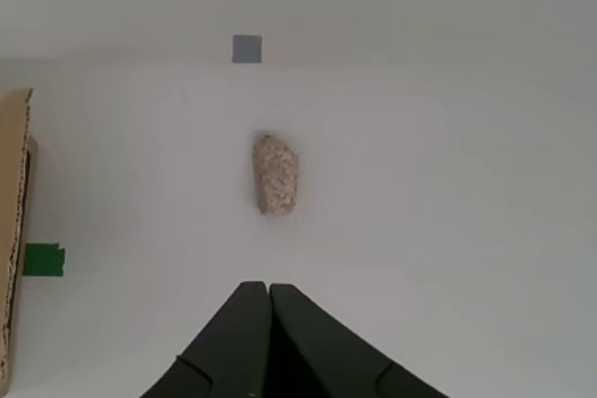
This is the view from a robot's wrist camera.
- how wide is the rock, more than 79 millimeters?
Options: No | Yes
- No
